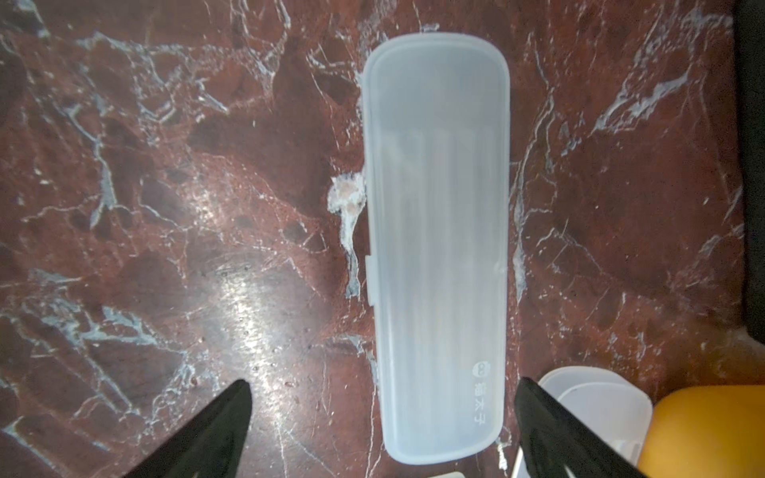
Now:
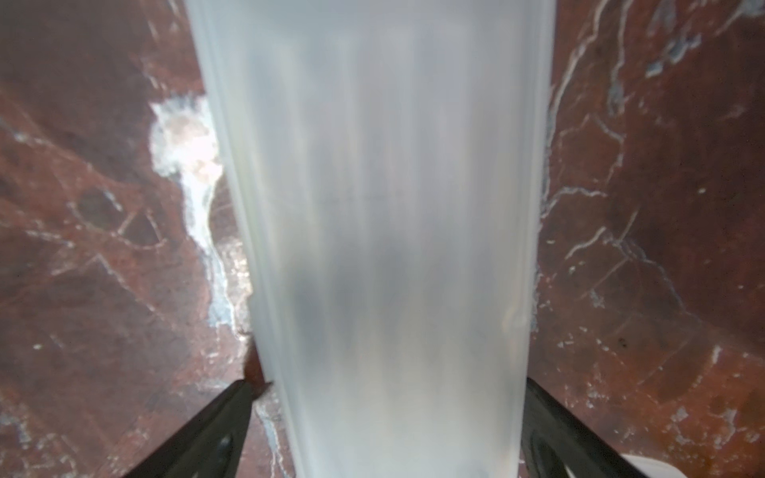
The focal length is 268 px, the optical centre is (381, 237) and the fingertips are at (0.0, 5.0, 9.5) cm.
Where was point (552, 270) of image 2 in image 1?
[530, 253]
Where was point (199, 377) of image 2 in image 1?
[335, 332]
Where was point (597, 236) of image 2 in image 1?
[550, 232]
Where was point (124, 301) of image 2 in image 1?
[298, 285]
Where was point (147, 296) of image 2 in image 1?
[312, 281]
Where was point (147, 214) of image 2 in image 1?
[320, 233]
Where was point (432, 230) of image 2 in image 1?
[456, 227]
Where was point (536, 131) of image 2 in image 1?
[504, 182]
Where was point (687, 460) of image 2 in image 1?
[623, 370]
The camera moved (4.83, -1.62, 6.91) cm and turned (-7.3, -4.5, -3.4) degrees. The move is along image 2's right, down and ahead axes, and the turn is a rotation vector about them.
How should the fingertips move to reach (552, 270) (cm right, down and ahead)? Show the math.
In image 1: (530, 253)
Lens distortion: small
Without the rotation = (530, 253) rotated by (7.3, 4.5, 3.4) degrees = (558, 229)
Shift in y = 229 − 270 = -41 px
Pixels from centre = 229 − 237 = -8 px
Depth = (focal length × move down − pixels from centre × move ahead) / shift = (268 × (-1.62) − (-8) × 6.91) / (-41) = (-434.16 − (-55.28)) / (-41) = -378.88 / (-41) = 9.2 cm
Right of the camera = (x − centre x) × depth / focal length = (552 − 381) × 9.2 / 268 = 5.9 cm
Down from the camera = (y − centre y) × depth / focal length = (270 − 237) × 9.2 / 268 = 1.1 cm
Offset = (right, down, depth) − fingertips = (5.9, 1.1, 9.2) − (0.0, 5.0, 9.5) = (5.9, -3.9, -0.3) cm
Between the fingers? no
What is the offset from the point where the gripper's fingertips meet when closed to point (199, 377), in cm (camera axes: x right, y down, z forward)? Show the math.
In image 1: (335, 332)
Lens distortion: small
Without the rotation = (335, 332) rotated by (7.3, 4.5, 3.4) degrees = (353, 292)
Shift in x = 353 − 199 = 154 px
Pixels from centre = 353 − 381 = -28 px
Depth = (focal length × move right − pixels from centre × move ahead) / shift = (268 × 4.83 − (-28) × 6.91) / 154 = (1294.44 − (-193.48)) / 154 = 1487.92 / 154 = 9.7 cm
Right of the camera ≈ -6.7 cm
Down from the camera ≈ 4.7 cm
Offset = (right, down, depth) − fingertips = (-6.7, 4.7, 9.7) − (0.0, 5.0, 9.5) = (-6.7, -0.3, 0.2) cm
Between the fingers? no
